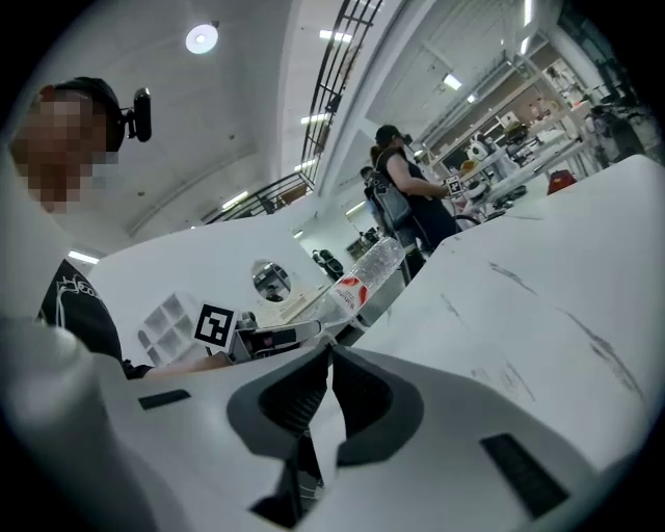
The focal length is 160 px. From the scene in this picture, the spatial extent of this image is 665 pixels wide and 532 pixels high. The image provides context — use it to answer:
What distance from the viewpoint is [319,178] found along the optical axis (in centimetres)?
349.4

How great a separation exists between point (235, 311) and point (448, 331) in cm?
32.7

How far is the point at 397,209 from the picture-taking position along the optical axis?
0.808 m

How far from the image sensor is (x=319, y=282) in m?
2.169

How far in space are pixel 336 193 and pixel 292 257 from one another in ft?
9.868

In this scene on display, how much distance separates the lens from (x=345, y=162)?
289.7cm

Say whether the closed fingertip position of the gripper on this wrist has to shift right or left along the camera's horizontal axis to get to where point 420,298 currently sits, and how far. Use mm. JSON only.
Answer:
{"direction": "right", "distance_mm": 222}

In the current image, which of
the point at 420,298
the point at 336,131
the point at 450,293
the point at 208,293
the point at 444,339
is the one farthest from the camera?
the point at 336,131

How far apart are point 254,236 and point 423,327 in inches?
88.09

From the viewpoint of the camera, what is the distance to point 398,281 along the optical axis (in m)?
2.553

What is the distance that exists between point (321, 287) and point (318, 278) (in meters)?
0.124

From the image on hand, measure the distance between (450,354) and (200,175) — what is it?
6.731 m

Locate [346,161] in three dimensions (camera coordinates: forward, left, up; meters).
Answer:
(2.900, -0.322, 2.278)

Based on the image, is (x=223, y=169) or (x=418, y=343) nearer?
(x=418, y=343)

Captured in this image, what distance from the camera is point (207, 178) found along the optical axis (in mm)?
4106

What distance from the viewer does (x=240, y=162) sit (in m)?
4.605

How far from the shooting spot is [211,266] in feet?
5.887

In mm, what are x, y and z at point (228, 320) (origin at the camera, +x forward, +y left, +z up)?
(193, 145, -71)

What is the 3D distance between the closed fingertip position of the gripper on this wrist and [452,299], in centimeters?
28.3

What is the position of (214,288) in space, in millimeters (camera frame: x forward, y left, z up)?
(1760, 1510, -234)

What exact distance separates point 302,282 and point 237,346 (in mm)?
1919

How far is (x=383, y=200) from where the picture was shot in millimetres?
840

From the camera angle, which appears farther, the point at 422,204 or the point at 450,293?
the point at 422,204

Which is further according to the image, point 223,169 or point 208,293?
point 223,169

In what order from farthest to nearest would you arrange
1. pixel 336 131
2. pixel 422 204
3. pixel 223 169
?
1. pixel 223 169
2. pixel 336 131
3. pixel 422 204

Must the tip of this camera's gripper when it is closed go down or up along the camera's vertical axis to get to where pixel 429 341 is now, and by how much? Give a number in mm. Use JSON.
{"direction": "down", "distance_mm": 64}

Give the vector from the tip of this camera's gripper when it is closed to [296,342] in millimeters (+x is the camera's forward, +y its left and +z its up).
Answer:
(122, 46, -59)
